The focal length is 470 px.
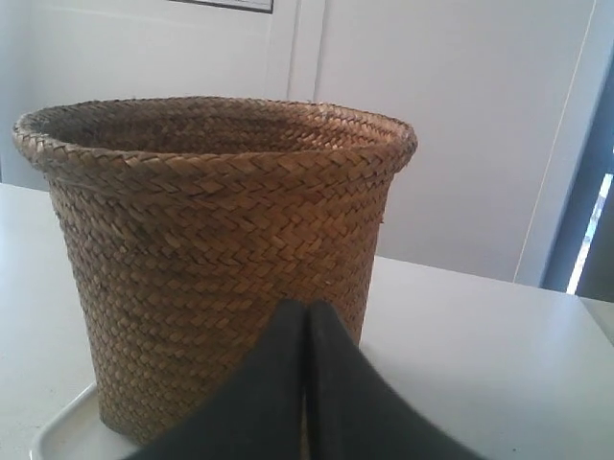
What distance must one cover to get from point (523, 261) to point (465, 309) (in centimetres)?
51.8

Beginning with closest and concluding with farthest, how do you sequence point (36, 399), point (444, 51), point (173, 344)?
point (173, 344) < point (36, 399) < point (444, 51)

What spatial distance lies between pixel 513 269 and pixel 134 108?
3.025 ft

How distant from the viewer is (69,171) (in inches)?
9.51

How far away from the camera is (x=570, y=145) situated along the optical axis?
0.956 metres

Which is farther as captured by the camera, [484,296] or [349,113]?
[484,296]

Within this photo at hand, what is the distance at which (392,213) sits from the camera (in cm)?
109.3

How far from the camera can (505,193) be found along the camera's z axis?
1014mm

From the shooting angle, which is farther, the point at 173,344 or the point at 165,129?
the point at 165,129

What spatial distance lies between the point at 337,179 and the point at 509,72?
824mm

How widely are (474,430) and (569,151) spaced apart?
2.438 ft

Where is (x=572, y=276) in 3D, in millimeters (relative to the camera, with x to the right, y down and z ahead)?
(571, 145, 1022)

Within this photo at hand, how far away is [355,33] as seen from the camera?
3.256 ft

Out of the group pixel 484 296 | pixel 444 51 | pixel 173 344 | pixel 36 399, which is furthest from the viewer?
pixel 444 51

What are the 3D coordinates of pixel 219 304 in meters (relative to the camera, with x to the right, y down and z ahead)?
(-0.051, 0.057, 0.280)

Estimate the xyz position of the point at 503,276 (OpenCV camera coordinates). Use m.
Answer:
(0.445, 0.153, 1.072)

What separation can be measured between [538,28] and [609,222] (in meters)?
0.390

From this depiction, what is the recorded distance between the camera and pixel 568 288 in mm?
1023

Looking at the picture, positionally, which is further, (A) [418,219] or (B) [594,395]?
(A) [418,219]

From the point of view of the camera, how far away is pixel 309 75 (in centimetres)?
104.4

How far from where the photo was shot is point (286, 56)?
3.425ft

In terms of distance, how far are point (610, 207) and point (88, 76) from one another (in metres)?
1.196

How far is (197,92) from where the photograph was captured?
3.715ft
